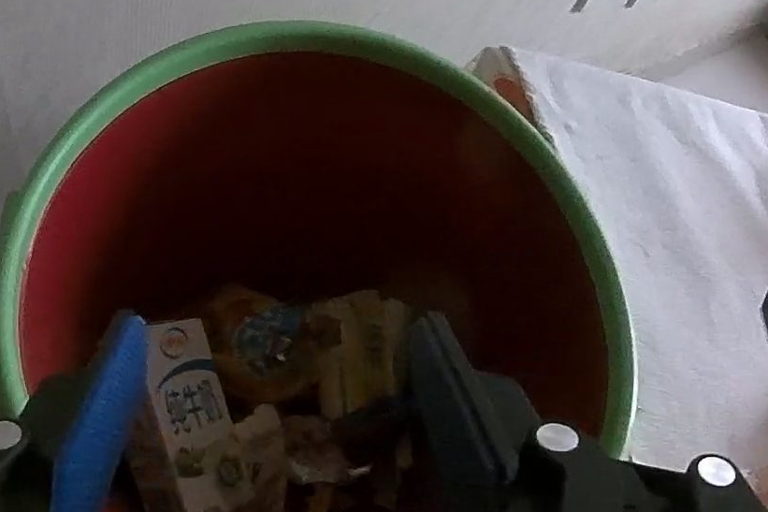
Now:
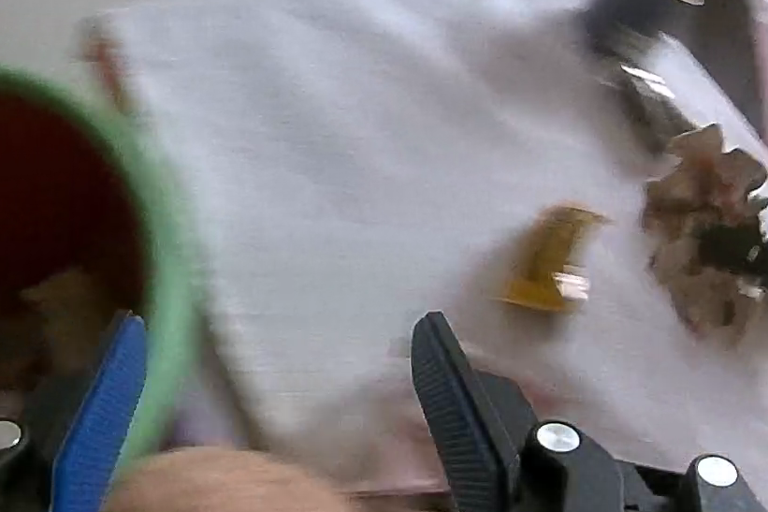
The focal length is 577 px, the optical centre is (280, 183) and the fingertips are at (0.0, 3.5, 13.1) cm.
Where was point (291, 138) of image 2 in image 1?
[671, 247]
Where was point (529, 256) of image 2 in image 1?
out of view
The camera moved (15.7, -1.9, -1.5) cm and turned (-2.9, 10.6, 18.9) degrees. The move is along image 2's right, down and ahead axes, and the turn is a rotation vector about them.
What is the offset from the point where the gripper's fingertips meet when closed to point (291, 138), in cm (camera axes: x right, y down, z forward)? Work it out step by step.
Match in image 1: (671, 247)
Lens distortion: too large to triangulate
Depth by eye ≈ 31.6 cm
Right of the camera = (x − centre x) × depth / focal length = (291 − 280) × 31.6 / 577 = 0.6 cm
Down from the camera = (y − centre y) × depth / focal length = (138 − 183) × 31.6 / 577 = -2.5 cm
From the fingertips = (right, down, depth) − fingertips = (0.6, -2.5, 31.6) − (0.0, 3.5, 13.1) = (0.6, -6.0, 18.5) cm
Between the fingers? no
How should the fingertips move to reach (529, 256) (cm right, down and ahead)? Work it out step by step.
Match in image 1: out of view, so can't triangulate
Depth by eye ≈ 27.7 cm
Right of the camera ≈ 12.9 cm
Down from the camera ≈ 3.8 cm
From the fingertips = (right, down, depth) − fingertips = (12.9, 3.8, 27.7) − (0.0, 3.5, 13.1) = (12.9, 0.3, 14.6) cm
Between the fingers? no
